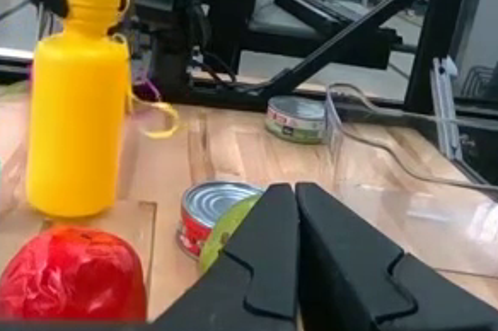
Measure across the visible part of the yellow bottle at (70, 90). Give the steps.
Physical size ≈ 7.2 cm
Opposite edges: (32, 88), (130, 94)
Apparent size = sqrt((130 - 32)^2 + (94 - 88)^2) = 98 px
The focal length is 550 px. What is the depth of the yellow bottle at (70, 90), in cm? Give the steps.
Distance = focal length * physical size / apparent size = 550 * 7.2 / 98 = 40.4 cm
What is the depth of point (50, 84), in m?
0.402
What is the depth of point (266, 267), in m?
0.071
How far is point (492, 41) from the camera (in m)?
2.092
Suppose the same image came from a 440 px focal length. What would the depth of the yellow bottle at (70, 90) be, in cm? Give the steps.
Distance = focal length * physical size / apparent size = 440 * 7.2 / 98 = 32.3 cm
